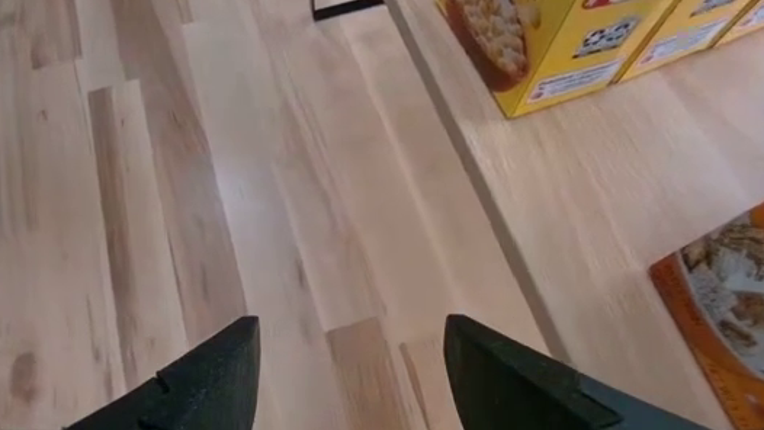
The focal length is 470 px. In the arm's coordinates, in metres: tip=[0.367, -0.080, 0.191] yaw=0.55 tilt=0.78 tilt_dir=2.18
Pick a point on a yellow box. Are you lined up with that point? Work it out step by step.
Yellow box: at (690, 28)
Spot straight below the gripper: (349, 412)
Error right in the picture ~ 0.129 m
Error up in the picture ~ 0.121 m
Picture right, in the arm's axes = (cos(yaw), sin(yaw)) = (cos(0.55), sin(0.55)) = (0.853, 0.523)
Picture up, in the arm's axes = (-sin(yaw), cos(yaw)) = (-0.523, 0.853)
Move = error right * picture right + error up * picture up = 0.129 * (0.853, 0.523) + 0.121 * (-0.523, 0.853) = (0.047, 0.171) m
Target = tip + move = (0.367, -0.080) + (0.047, 0.171) = (0.414, 0.091) m
Distance to move = sqrt(0.047**2 + 0.171**2) = 0.177 m
Lined up (within 0.02 m)? 0.177 >= 0.02, so no
